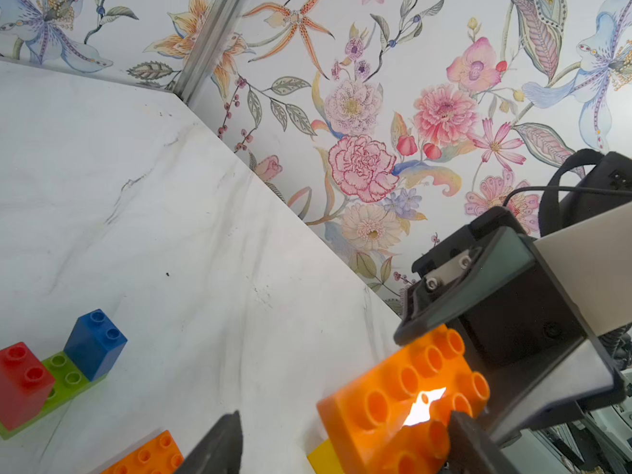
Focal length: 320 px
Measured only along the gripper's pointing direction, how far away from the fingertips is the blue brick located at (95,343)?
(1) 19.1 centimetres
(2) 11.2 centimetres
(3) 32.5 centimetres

2

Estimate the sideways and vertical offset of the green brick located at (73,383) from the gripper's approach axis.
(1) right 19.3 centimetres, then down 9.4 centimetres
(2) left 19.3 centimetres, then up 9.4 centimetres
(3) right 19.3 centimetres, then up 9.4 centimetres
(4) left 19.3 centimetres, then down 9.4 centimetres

4

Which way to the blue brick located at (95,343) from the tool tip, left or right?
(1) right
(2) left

2

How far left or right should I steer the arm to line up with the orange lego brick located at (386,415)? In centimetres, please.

right 1.1 centimetres

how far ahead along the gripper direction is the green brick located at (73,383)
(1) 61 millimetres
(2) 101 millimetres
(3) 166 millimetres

2

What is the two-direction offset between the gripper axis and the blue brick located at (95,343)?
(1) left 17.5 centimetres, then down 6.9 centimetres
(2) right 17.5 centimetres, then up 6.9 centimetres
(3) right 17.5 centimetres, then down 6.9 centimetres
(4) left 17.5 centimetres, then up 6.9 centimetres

1

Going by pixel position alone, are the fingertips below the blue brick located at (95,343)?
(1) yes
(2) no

1

